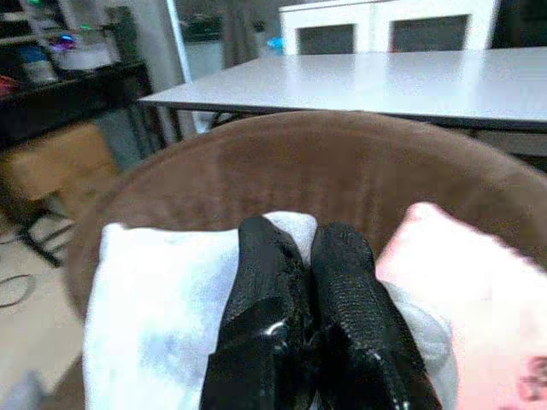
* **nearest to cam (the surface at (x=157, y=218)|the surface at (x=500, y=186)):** The surface at (x=500, y=186).
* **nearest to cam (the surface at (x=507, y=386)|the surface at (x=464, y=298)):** The surface at (x=507, y=386).
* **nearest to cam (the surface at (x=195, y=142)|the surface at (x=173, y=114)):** The surface at (x=195, y=142).
